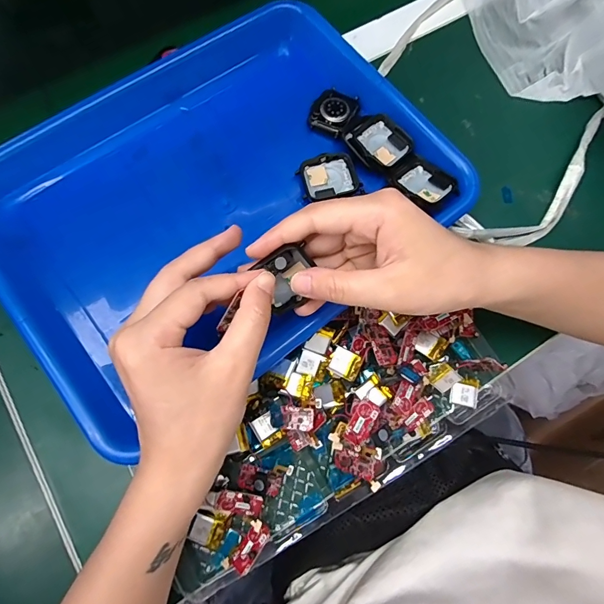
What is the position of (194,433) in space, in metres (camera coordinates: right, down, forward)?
(-0.051, 0.062, 0.186)

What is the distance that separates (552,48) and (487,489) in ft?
1.27

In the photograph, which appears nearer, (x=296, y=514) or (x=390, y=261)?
(x=390, y=261)

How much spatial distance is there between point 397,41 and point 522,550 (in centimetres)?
42.6

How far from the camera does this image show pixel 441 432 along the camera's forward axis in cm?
28.2

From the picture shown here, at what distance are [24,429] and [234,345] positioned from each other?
0.643 ft

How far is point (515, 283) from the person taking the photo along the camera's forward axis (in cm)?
22.8

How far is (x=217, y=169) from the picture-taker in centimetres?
31.2

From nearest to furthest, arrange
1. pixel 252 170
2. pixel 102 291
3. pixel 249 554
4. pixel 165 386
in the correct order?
1. pixel 165 386
2. pixel 249 554
3. pixel 102 291
4. pixel 252 170

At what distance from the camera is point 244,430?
26.0cm

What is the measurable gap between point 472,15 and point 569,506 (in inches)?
17.17

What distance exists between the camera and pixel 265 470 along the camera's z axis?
266 millimetres

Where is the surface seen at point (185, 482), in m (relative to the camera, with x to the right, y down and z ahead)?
(-0.057, 0.088, 0.190)

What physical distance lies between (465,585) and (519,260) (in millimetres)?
213

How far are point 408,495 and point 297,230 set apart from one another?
0.28 meters

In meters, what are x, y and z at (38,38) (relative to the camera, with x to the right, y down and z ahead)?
(-0.617, -0.618, 0.879)

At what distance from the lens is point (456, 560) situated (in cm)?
28.0

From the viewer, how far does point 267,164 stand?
313mm

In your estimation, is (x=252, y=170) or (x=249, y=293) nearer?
(x=249, y=293)

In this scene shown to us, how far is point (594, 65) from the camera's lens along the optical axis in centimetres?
34.5

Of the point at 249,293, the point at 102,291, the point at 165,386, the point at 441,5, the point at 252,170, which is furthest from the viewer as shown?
the point at 441,5

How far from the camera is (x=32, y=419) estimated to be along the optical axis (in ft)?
0.93

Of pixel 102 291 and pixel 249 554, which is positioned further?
pixel 102 291
